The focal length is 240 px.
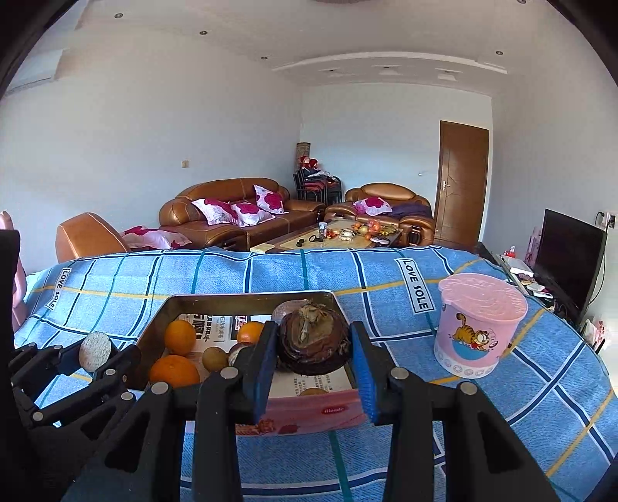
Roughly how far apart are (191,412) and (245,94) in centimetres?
380.1

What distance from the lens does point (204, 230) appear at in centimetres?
184.9

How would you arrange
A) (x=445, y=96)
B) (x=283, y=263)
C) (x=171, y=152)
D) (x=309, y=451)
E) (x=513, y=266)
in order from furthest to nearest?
1. (x=445, y=96)
2. (x=171, y=152)
3. (x=513, y=266)
4. (x=283, y=263)
5. (x=309, y=451)

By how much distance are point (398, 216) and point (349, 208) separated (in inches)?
27.60

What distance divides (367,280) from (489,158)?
4332mm

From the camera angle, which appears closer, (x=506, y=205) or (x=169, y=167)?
(x=169, y=167)

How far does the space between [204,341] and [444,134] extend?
4.400 m

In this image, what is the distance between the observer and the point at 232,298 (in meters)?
0.265

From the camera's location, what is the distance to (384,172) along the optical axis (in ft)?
12.304

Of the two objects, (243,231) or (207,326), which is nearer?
(207,326)

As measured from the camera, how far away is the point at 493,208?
294.5 cm

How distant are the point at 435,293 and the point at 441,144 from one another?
13.501 feet

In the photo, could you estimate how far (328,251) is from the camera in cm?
36.0

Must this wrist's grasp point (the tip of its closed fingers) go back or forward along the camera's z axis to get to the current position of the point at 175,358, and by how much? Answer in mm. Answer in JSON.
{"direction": "forward", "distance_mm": 39}

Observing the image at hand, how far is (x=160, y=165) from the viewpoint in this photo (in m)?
1.994

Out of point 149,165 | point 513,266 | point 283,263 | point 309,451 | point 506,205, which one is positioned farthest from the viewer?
point 506,205

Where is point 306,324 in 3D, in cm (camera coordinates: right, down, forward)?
(-0.2, 2.7, 10.7)

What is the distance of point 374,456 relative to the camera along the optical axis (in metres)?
0.127

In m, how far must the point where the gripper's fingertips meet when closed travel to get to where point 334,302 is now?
0.140

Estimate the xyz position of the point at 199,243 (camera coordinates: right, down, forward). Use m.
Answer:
(-0.892, -0.176, 1.736)

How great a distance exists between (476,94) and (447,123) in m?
0.922

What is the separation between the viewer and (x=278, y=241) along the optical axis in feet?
5.600

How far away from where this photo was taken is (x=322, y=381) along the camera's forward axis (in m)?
0.202

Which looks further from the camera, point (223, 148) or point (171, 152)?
point (223, 148)

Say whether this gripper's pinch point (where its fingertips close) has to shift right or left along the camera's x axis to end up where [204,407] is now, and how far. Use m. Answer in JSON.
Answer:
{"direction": "left", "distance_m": 0.033}

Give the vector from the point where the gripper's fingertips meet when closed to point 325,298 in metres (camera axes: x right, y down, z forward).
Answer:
(0.015, 0.002, 0.151)

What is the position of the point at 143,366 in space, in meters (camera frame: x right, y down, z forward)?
(-0.154, 0.092, 0.163)
